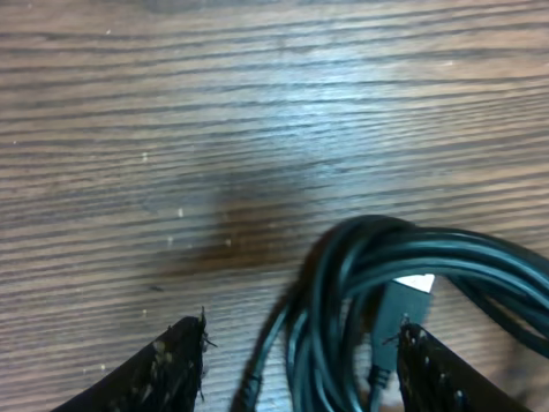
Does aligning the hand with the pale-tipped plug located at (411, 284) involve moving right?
yes
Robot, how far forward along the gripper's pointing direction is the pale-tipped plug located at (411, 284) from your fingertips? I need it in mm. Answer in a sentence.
The gripper's remaining advance to be level with the pale-tipped plug located at (411, 284) is 32 millimetres.
